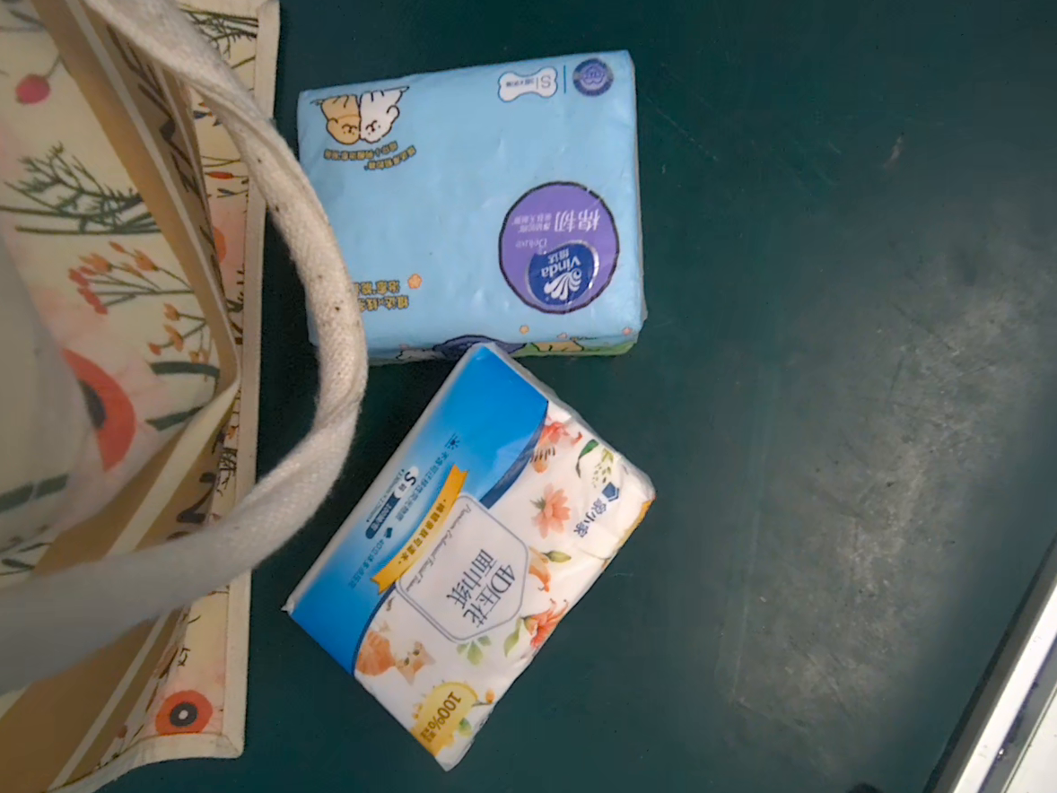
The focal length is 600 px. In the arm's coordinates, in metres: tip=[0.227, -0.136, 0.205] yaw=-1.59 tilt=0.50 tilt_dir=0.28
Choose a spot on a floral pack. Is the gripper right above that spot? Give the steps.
Floral pack: at (473, 553)
Spot straight below the gripper: (589, 595)
Error right in the picture ≈ -0.041 m
Error up in the picture ≈ 0.015 m
Picture right, in the arm's axes = (cos(yaw), sin(yaw)) = (cos(-1.59), sin(-1.59)) = (-0.019, -1.000)
Picture up, in the arm's axes = (-sin(yaw), cos(yaw)) = (1.000, -0.019)
Move = error right × picture right + error up × picture up = -0.041 × (-0.019, -1.000) + 0.015 × (1.000, -0.019) = (0.016, 0.041) m
Target = tip + move = (0.227, -0.136) + (0.016, 0.041) = (0.243, -0.095) m
Length of the move = √(0.016² + 0.041²) = 0.044 m
Lined up (within 0.02 m)? 0.044 ≥ 0.02, so no
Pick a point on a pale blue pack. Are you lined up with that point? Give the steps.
Pale blue pack: at (473, 196)
Spot straight below the gripper: (589, 595)
Error right in the picture ≈ -0.044 m
Error up in the picture ≈ 0.143 m
Picture right, in the arm's axes = (cos(yaw), sin(yaw)) = (cos(-1.59), sin(-1.59)) = (-0.019, -1.000)
Picture up, in the arm's axes = (-sin(yaw), cos(yaw)) = (1.000, -0.019)
Move = error right × picture right + error up × picture up = -0.044 × (-0.019, -1.000) + 0.143 × (1.000, -0.019) = (0.144, 0.041) m
Target = tip + move = (0.227, -0.136) + (0.144, 0.041) = (0.371, -0.095) m
Length of the move = √(0.144² + 0.041²) = 0.150 m
Lined up (within 0.02 m)? 0.150 ≥ 0.02, so no
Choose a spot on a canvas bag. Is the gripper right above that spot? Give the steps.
Canvas bag: at (128, 366)
Spot straight below the gripper: (589, 595)
Error right in the picture ≈ -0.102 m
Error up in the picture ≈ 0.069 m
Picture right, in the arm's axes = (cos(yaw), sin(yaw)) = (cos(-1.59), sin(-1.59)) = (-0.019, -1.000)
Picture up, in the arm's axes = (-sin(yaw), cos(yaw)) = (1.000, -0.019)
Move = error right × picture right + error up × picture up = -0.102 × (-0.019, -1.000) + 0.069 × (1.000, -0.019) = (0.071, 0.101) m
Target = tip + move = (0.227, -0.136) + (0.071, 0.101) = (0.298, -0.035) m
Length of the move = √(0.071² + 0.101²) = 0.123 m
Lined up (within 0.02 m)? 0.123 ≥ 0.02, so no
